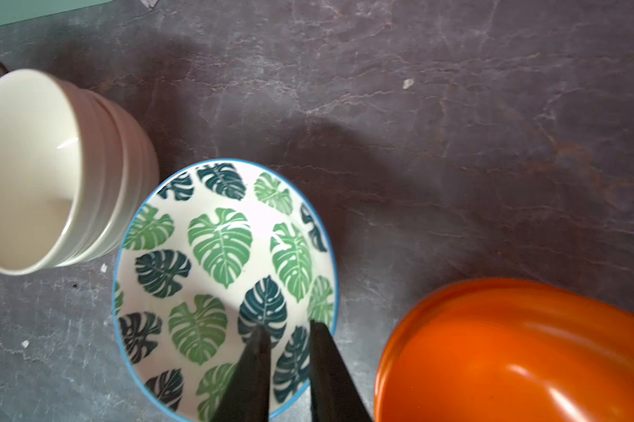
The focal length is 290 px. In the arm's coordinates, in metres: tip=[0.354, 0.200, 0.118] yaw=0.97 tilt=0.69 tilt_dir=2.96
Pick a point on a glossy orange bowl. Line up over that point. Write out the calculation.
Glossy orange bowl: pixel (509, 357)
Going straight down, the gripper lands at: (317, 305)
Gap right in the image ≈ 0.084 m
Gap up in the image ≈ -0.018 m
Image right, in the arm's axes = (cos(yaw), sin(yaw)) = (cos(0.97), sin(0.97)) = (0.565, 0.825)
Image up, in the arm's axes = (-sin(yaw), cos(yaw)) = (-0.825, 0.565)
Move = gap right · image right + gap up · image up = 0.084 · (0.565, 0.825) + (-0.018) · (-0.825, 0.565) = (0.062, 0.059) m
New position = tip + move = (0.354, 0.200) + (0.062, 0.059) = (0.416, 0.259) m
Length of the move = √(0.062² + 0.059²) = 0.086 m
Lined up already (within 0.02 m)? 0.086 ≥ 0.02, so no
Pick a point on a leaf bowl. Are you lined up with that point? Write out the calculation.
Leaf bowl: pixel (227, 260)
Going straight down, the gripper lands at: (317, 305)
Gap right in the image ≈ -0.069 m
Gap up in the image ≈ 0.014 m
Image right, in the arm's axes = (cos(yaw), sin(yaw)) = (cos(0.97), sin(0.97)) = (0.565, 0.825)
Image up, in the arm's axes = (-sin(yaw), cos(yaw)) = (-0.825, 0.565)
Move = gap right · image right + gap up · image up = -0.069 · (0.565, 0.825) + 0.014 · (-0.825, 0.565) = (-0.051, -0.049) m
New position = tip + move = (0.354, 0.200) + (-0.051, -0.049) = (0.303, 0.151) m
Length of the move = √((-0.051)² + (-0.049)²) = 0.071 m
Lined up (within 0.02 m)? 0.071 ≥ 0.02, so no
